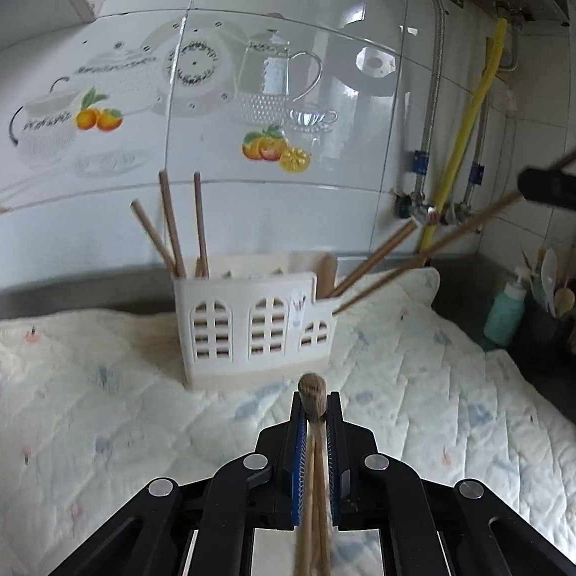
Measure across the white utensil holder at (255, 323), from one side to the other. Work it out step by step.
Actual span ≈ 15.4 cm
Edges: (254, 255), (262, 383)
Span in pixels = √((262 - 254)² + (383 - 255)²) = 128 px
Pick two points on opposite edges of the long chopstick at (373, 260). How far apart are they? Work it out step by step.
Actual span ≈ 13.1 cm
Edges: (333, 297), (416, 221)
Span in pixels = √((416 - 333)² + (297 - 221)²) = 113 px
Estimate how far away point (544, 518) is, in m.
0.214
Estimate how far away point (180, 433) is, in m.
0.282
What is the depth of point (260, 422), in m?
0.315
